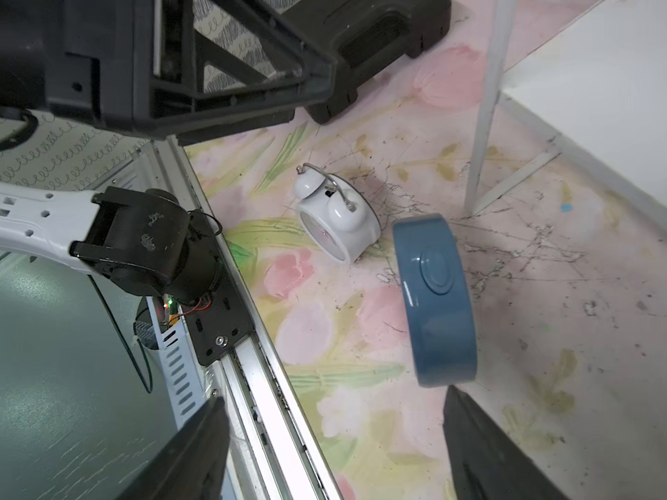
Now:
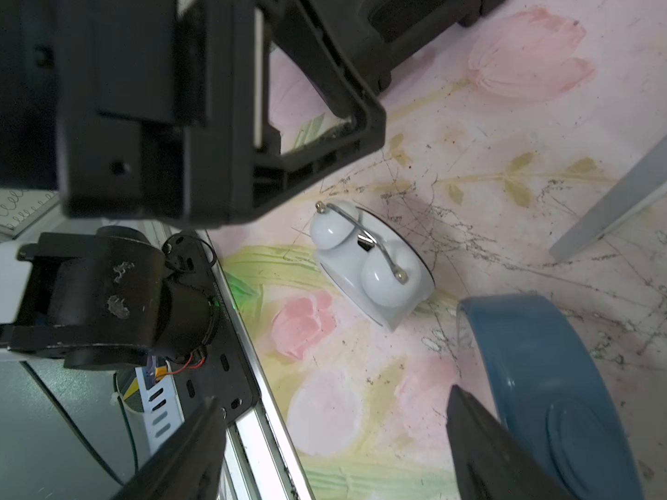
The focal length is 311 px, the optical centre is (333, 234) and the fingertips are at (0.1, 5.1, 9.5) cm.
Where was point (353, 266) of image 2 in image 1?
[322, 208]
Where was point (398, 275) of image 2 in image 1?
[348, 205]
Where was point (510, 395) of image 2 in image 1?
[409, 267]
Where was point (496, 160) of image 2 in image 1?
[431, 149]
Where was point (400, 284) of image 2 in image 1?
[350, 212]
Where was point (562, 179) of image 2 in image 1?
[476, 160]
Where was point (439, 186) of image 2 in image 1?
[391, 170]
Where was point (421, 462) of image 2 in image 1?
[374, 359]
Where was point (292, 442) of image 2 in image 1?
[278, 357]
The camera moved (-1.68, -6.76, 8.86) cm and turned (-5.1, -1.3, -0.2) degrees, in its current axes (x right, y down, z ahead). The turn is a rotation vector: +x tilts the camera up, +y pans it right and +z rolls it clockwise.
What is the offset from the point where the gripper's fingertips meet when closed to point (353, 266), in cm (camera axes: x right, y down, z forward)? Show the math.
Same point in image 1: (322, 208)
Lens distortion: small
With the camera's turn undone = (322, 208) rotated by (5.1, 1.3, 0.2) degrees = (329, 180)
Shift in y = 180 - 266 = -86 px
Pixels from centre = 180 - 234 = -54 px
Depth = (focal length * move down - pixels from centre * move ahead) / shift = (311 * (-6.76) - (-54) * 8.86) / (-86) = (-2102.36 - (-478.44)) / (-86) = -1623.92 / (-86) = 18.9 cm
Right of the camera = (x - centre x) * depth / focal length = (353 - 333) * 18.9 / 311 = 1.2 cm
Down from the camera = (y - centre y) * depth / focal length = (266 - 234) * 18.9 / 311 = 1.9 cm
From the fingertips = (right, down, depth) - fingertips = (1.2, 1.9, 18.9) - (0.1, 5.1, 9.5) = (1.1, -3.2, 9.4) cm
Between the fingers? no
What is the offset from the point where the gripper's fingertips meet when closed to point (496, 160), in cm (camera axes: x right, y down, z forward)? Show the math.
Same point in image 1: (431, 149)
Lens distortion: small
With the camera's turn undone = (431, 149) rotated by (5.1, 1.3, 0.2) degrees = (442, 118)
Shift in x = 442 - 496 = -54 px
Pixels from centre = 442 - 333 = 109 px
Depth = (focal length * move right - pixels from centre * move ahead) / shift = (311 * (-1.68) - 109 * 8.86) / (-54) = (-522.48 - 965.74) / (-54) = -1488.22 / (-54) = 27.6 cm
Right of the camera ~ 14.4 cm
Down from the camera ~ -6.2 cm
From the fingertips = (right, down, depth) - fingertips = (14.4, -6.2, 27.6) - (0.1, 5.1, 9.5) = (14.3, -11.3, 18.1) cm
Between the fingers? no
